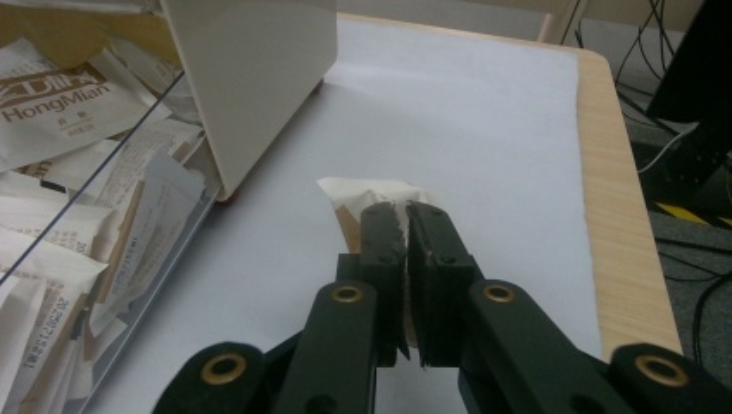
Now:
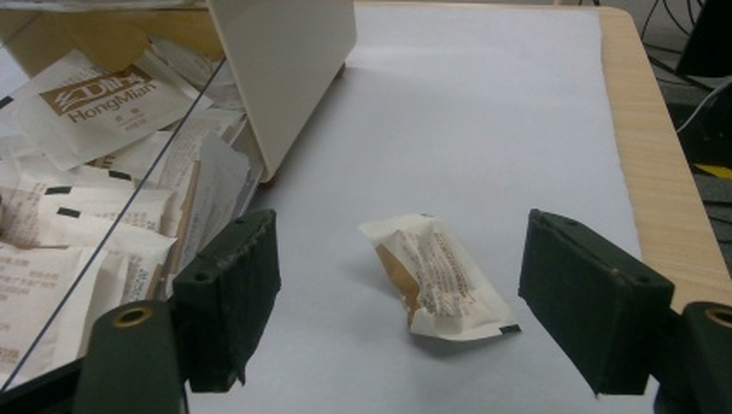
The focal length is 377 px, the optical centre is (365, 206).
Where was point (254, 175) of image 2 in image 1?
[210, 192]
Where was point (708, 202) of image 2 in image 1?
[665, 241]
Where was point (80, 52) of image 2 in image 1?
[28, 42]
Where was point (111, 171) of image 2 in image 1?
[43, 181]
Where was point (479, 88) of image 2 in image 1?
[455, 120]
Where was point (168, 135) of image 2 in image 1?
[115, 144]
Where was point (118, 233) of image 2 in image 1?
[40, 254]
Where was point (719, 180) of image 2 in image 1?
[677, 220]
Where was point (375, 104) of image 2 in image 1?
[349, 125]
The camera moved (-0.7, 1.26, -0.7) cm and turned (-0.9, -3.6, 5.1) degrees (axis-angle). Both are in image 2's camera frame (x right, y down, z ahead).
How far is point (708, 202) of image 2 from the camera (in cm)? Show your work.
Match in image 1: (665, 241)
Lens distortion: small
Without the rotation = (665, 241) rotated by (0.9, 3.6, -5.1) degrees = (707, 207)
Shift in y = 207 − 202 = 5 px, too small to triangulate
Estimated depth ≈ 101.1 cm
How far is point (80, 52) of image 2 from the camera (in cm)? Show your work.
Match in image 1: (28, 42)
Lens distortion: small
Without the rotation = (28, 42) rotated by (0.9, 3.6, -5.1) degrees = (54, 72)
Shift in x = 54 − 80 = -26 px
Pixels from centre = 54 − 365 = -311 px
Depth = (focal length × move right − pixels from centre × move ahead) / shift = (377 × (-0.7) − (-311) × (-0.7)) / (-26) = (-263.9 − 217.7) / (-26) = -481.6 / (-26) = 18.5 cm
